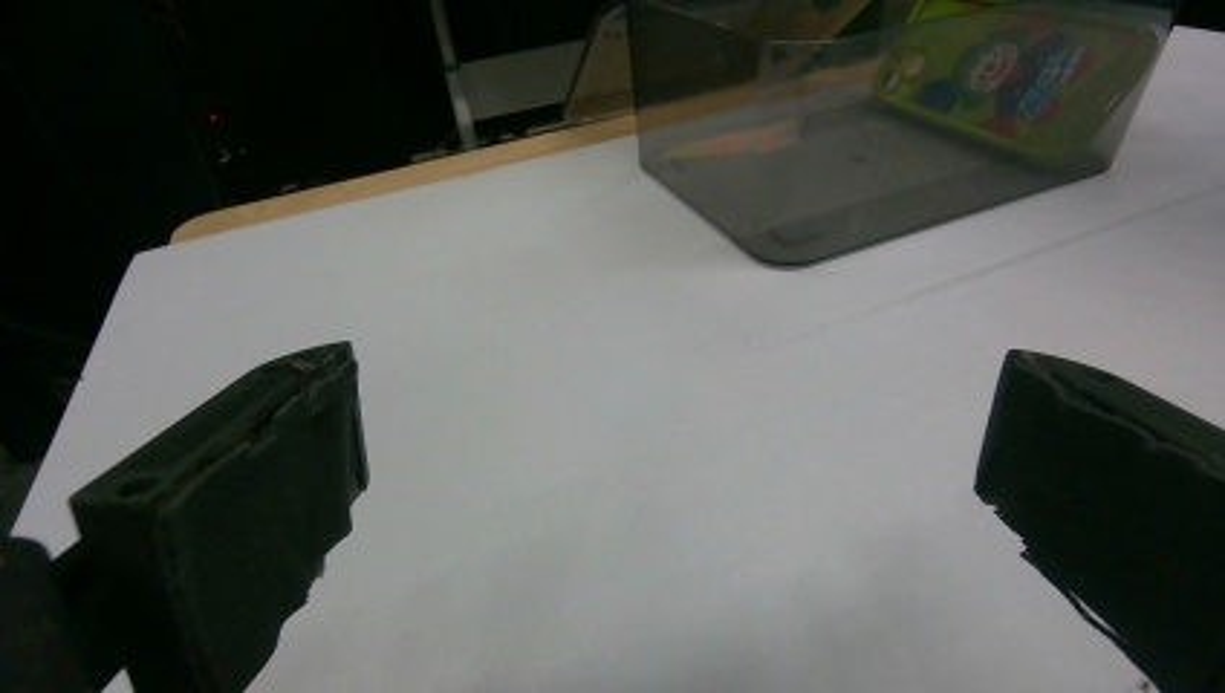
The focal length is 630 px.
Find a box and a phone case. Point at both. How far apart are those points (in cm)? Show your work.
Box: pixel (853, 119), depth ~ 25.3 cm
Phone case: pixel (1018, 73), depth ~ 27.3 cm
Offset across the image ~ 8.5 cm
Depth offset = 27.3 - 25.3 = 2.0 cm
Total distance = sqrt(offset across the image**2 + depth offset**2) = sqrt(8.5**2 + 2.0**2) = 8.7 cm
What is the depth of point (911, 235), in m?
0.305
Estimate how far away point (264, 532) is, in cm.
6.8
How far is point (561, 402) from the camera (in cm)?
23.6
